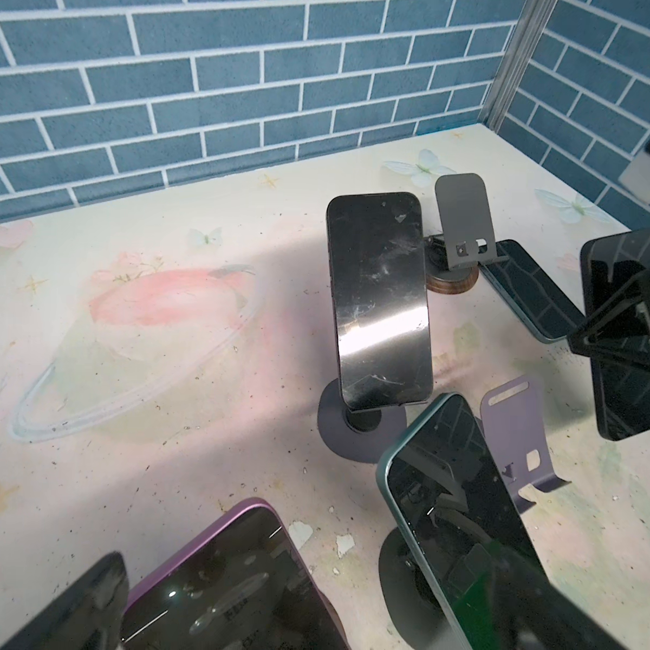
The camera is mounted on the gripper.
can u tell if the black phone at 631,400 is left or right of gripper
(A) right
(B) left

A

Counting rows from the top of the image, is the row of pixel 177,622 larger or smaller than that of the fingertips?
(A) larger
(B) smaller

A

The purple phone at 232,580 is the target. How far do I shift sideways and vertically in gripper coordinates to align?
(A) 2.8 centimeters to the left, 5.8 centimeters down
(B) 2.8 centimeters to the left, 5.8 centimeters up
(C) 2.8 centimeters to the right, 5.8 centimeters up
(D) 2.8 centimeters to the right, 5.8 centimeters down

A

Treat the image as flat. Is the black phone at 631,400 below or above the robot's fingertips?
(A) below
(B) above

B

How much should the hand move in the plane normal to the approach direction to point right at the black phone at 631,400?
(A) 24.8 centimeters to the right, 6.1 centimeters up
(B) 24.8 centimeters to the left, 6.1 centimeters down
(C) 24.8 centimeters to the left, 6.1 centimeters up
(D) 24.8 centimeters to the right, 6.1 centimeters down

D

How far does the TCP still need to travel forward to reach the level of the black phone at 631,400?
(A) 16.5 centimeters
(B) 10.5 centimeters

A

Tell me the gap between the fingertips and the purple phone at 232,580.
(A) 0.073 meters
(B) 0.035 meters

A

